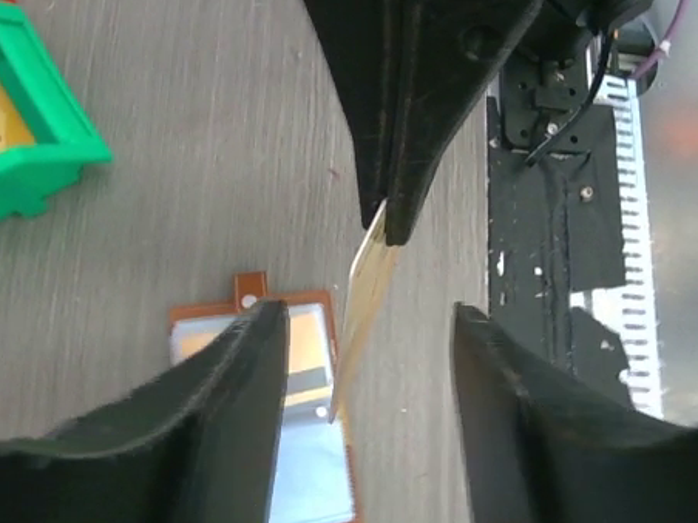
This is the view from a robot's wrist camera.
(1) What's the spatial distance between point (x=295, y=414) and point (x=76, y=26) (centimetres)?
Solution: 30.4
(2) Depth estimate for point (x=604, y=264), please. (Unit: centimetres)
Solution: 43.8
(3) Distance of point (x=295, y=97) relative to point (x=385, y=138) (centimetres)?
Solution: 31.3
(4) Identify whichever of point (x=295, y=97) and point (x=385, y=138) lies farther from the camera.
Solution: point (x=295, y=97)
